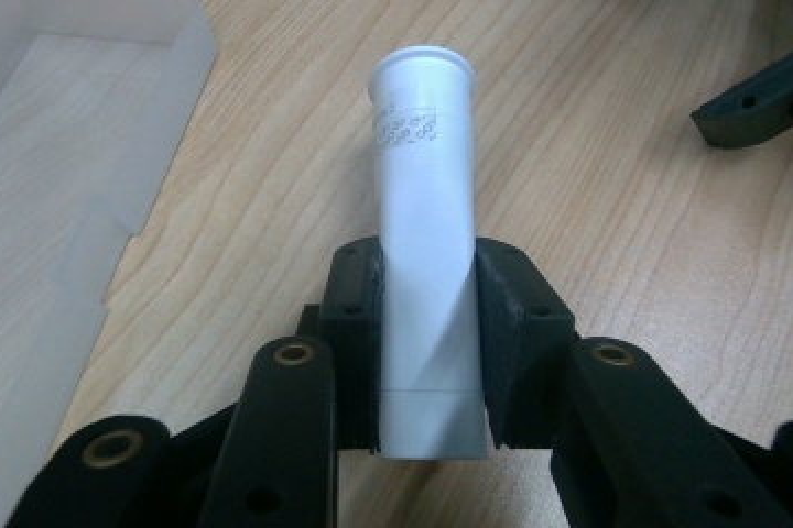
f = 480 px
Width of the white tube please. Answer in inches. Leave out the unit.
0.7

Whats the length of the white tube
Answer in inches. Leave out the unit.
3.2

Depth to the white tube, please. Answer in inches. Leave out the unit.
3.6

